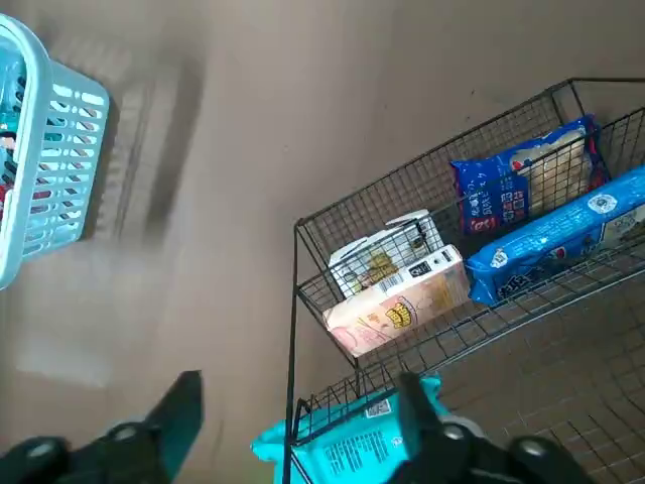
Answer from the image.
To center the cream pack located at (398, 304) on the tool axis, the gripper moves 8.5 cm to the right and 3.6 cm down.
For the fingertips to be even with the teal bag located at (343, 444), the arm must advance 6.3 cm.
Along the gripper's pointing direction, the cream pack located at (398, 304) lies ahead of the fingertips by 24.6 cm.
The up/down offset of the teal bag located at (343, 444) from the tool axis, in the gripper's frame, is 7.0 cm down.
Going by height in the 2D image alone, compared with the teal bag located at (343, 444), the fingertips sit higher.
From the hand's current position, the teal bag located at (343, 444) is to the right.
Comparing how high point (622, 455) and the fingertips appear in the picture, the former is lower.
